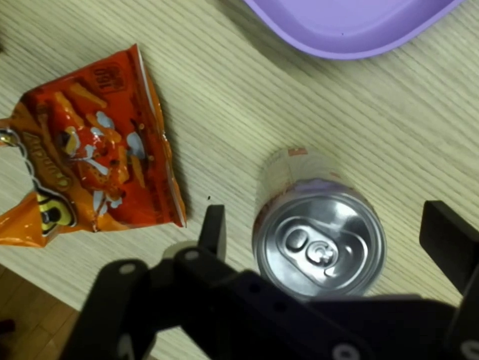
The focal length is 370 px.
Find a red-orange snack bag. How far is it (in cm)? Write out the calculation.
Position in the image: (98, 155)
Endpoints: (41, 85), (83, 230)
Apparent size = √((83 - 41)² + (230 - 85)²) = 151 px
Real size ≈ 8.2 cm
Distance = focal length · real size / apparent size = 370 · 8.2 / 151 = 20.1 cm
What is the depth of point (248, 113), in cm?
24.3
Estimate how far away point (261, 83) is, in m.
0.238
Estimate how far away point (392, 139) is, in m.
0.243
